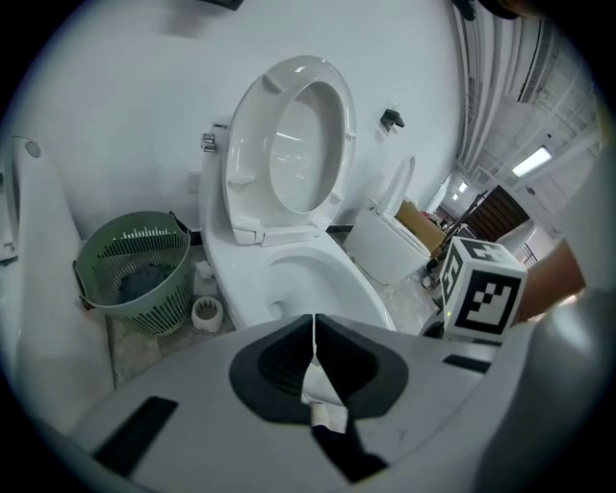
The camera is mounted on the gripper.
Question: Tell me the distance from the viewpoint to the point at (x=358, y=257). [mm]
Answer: 1234 millimeters

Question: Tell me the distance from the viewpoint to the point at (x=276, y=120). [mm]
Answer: 212 millimeters

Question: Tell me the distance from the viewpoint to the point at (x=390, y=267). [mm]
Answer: 1067 millimeters

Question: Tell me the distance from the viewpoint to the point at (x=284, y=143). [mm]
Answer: 293 millimeters

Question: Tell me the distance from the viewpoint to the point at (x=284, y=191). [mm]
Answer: 358 millimeters

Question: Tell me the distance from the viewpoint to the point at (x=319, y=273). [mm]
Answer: 497 millimeters

